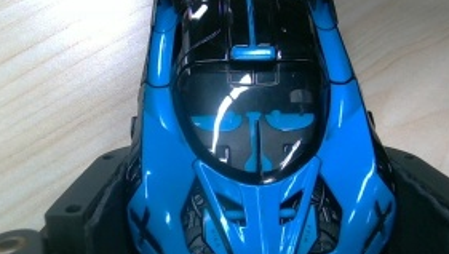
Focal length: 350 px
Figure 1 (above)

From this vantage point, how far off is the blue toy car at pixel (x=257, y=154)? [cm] About 7.9 centimetres
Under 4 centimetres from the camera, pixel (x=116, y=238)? No
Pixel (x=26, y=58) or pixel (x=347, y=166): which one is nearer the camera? Pixel (x=347, y=166)
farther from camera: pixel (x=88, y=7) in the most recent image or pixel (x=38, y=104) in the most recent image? Pixel (x=88, y=7) in the most recent image
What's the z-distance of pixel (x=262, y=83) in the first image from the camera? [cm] About 8.3 centimetres
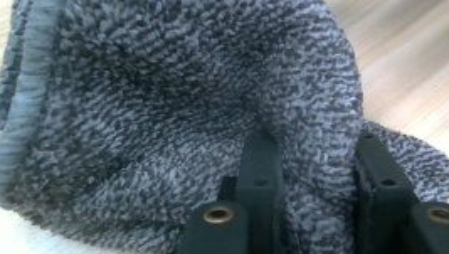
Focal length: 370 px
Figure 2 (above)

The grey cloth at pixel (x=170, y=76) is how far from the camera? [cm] About 8.9 centimetres
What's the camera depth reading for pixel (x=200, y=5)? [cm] About 8.3 centimetres
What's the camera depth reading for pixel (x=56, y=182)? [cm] About 8.8 centimetres
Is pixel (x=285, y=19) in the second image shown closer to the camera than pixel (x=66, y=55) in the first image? Yes
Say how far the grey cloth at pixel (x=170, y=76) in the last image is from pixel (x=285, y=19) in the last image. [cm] About 3.0 centimetres
